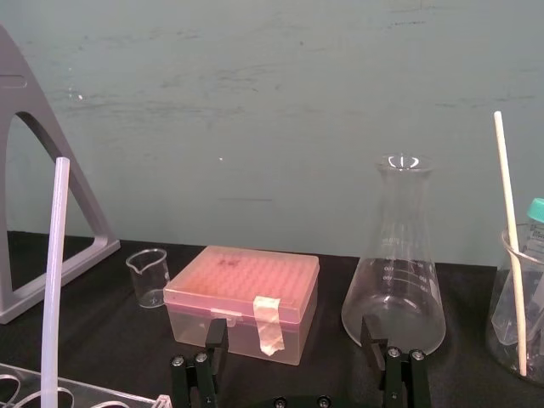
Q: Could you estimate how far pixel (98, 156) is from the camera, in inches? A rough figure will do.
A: 30 in
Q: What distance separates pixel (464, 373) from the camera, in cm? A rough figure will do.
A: 25 cm
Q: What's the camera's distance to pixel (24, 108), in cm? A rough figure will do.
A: 33 cm
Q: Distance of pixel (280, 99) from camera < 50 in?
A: yes
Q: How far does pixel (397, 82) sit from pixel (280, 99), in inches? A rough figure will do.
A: 8 in
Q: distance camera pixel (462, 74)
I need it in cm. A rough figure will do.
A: 53 cm
